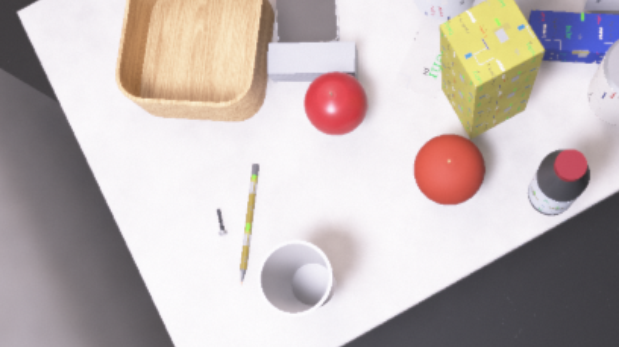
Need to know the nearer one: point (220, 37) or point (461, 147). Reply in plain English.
When point (220, 37) and point (461, 147) are compared by distance to the camera, the closer is point (461, 147).
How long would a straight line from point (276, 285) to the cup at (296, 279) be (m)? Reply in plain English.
Straight-line distance, point (276, 285) to the cup at (296, 279): 0.057 metres.
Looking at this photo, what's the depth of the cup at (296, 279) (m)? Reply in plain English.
Seen from the camera, the cup at (296, 279) lies at a depth of 0.948 metres.
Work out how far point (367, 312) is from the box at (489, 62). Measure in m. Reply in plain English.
Between point (367, 312) and the box at (489, 62), the distance is 0.336 metres.
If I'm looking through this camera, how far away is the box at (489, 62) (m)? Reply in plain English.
From the viewpoint of this photo, the box at (489, 62) is 0.747 metres away.
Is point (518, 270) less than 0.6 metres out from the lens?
no
